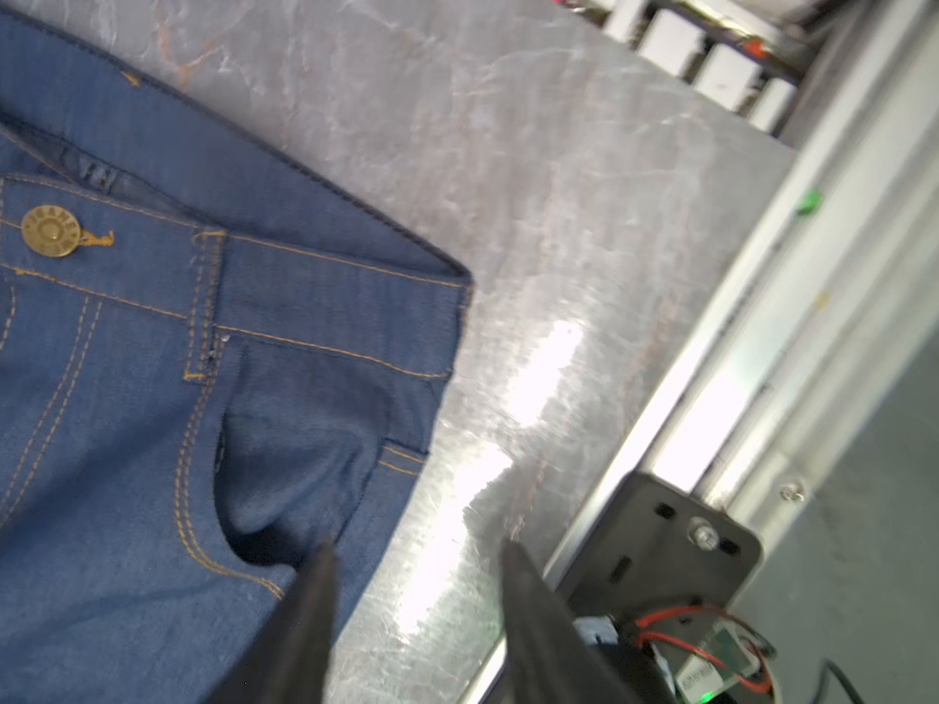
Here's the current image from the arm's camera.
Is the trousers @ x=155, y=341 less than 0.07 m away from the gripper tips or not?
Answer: No
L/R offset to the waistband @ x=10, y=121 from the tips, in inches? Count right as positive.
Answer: -6.7
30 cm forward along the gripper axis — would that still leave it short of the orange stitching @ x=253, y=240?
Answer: No
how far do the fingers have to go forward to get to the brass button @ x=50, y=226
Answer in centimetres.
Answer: 10.9
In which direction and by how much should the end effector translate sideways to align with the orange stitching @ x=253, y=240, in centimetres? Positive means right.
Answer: -6.8
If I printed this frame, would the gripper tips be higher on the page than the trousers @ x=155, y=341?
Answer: No
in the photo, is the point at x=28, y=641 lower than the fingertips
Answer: Yes
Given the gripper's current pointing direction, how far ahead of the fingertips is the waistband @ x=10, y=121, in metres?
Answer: 0.129
